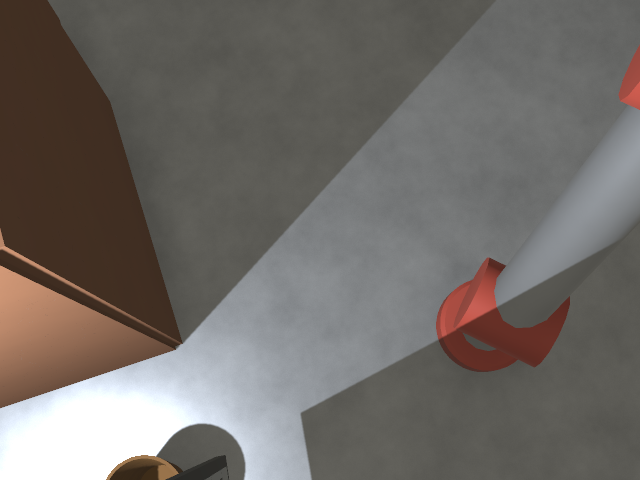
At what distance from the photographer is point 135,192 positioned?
0.841 meters

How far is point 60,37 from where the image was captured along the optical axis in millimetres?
680

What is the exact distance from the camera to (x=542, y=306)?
2.087 feet

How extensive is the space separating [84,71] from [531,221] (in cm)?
47.8

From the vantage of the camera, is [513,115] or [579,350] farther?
[513,115]

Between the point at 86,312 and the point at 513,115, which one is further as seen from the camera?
the point at 513,115

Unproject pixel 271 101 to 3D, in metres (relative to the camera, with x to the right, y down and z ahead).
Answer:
(-0.053, -0.152, 0.881)

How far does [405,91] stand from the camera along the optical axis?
885 millimetres

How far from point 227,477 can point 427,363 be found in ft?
0.838

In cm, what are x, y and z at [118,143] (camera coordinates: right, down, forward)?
(-20.9, -10.0, 83.3)

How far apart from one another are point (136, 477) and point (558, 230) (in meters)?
0.467

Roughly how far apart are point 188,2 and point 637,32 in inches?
19.91

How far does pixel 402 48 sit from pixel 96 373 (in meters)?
0.477

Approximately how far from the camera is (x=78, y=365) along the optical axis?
0.708 meters

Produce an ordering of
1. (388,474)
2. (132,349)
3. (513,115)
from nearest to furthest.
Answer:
(132,349), (388,474), (513,115)

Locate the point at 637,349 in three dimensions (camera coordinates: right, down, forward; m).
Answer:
(0.327, 0.113, 0.828)

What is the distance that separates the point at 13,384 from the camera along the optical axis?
0.690 meters

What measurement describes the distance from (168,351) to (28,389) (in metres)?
0.138

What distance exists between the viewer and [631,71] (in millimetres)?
466

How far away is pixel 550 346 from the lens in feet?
2.195

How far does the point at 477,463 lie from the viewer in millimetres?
802

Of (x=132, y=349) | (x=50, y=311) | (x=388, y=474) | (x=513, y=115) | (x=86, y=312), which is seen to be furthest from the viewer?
(x=513, y=115)
